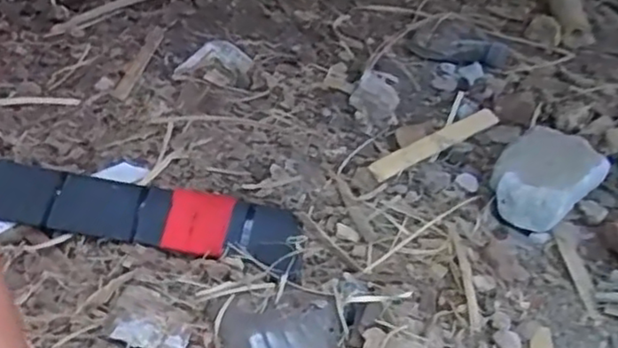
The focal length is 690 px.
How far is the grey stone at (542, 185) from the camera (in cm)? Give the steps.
Endpoints: (501, 218), (585, 139)
Physical size ≈ 11.1 cm
Apparent size = sqrt((585 - 501)^2 + (218 - 139)^2) = 115 px
Distance = focal length * physical size / apparent size = 690 * 11.1 / 115 = 66.6 cm
